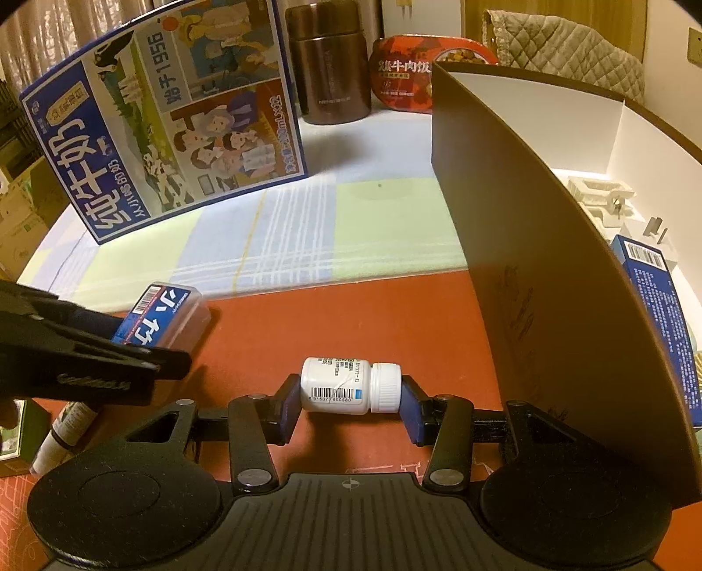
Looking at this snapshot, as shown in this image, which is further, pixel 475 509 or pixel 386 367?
pixel 386 367

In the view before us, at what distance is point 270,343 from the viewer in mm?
208

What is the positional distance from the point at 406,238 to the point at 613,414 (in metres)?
0.21

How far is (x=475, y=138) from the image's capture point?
167 millimetres

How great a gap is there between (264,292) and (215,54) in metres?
0.22

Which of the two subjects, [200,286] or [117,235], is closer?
[200,286]

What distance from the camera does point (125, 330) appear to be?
18.2 cm

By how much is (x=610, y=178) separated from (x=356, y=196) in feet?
1.07

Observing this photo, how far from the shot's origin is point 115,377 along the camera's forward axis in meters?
0.11

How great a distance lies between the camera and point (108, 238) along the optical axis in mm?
313

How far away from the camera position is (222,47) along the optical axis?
20.2 cm

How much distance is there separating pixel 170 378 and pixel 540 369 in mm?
187

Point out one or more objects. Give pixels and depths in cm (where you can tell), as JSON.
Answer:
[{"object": "red food tub", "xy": [407, 74], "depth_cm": 40.0}, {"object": "brown flask", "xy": [331, 66], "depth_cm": 36.6}, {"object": "blue packet", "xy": [658, 307]}, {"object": "counter", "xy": [351, 325], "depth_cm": 21.0}, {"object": "white pill bottle", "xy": [351, 387], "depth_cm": 12.9}, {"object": "checked cloth", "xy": [272, 237], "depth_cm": 27.4}]

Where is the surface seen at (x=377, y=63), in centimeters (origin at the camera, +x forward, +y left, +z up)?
(40.5, -4.3, 36.8)

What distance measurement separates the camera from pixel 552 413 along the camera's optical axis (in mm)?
103

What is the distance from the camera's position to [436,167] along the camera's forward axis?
30.2 centimetres

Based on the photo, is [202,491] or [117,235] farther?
[117,235]

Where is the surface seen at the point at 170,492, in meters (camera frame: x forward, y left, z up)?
(0.048, 0.034, -0.035)
